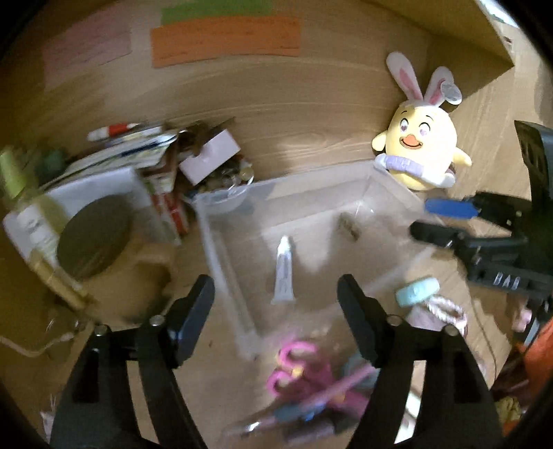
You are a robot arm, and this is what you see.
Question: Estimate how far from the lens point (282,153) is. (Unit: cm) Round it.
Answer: 36

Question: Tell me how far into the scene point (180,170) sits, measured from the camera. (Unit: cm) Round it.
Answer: 24

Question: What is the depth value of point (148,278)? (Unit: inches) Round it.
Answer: 6

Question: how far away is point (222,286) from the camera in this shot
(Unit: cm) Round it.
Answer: 14

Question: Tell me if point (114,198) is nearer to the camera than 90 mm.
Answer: no

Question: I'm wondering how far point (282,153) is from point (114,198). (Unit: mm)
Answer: 278

